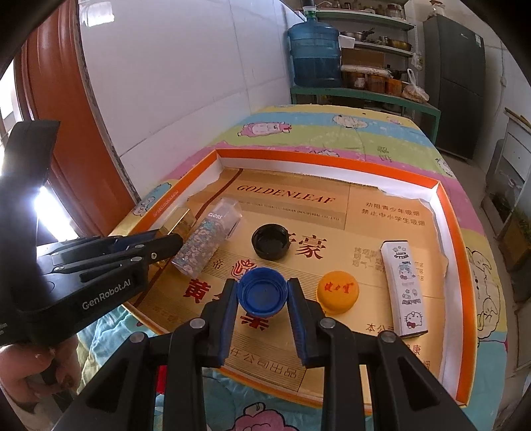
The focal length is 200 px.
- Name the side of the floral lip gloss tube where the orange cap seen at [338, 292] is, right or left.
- right
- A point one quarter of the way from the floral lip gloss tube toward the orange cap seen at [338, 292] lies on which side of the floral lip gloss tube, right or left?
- right
